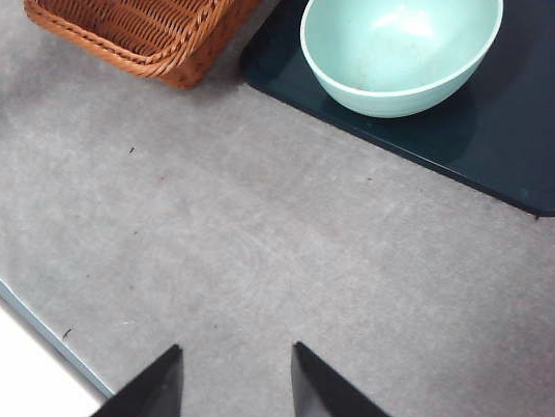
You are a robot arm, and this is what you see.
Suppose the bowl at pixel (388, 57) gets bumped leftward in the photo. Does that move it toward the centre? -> yes
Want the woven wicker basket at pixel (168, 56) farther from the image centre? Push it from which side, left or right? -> right
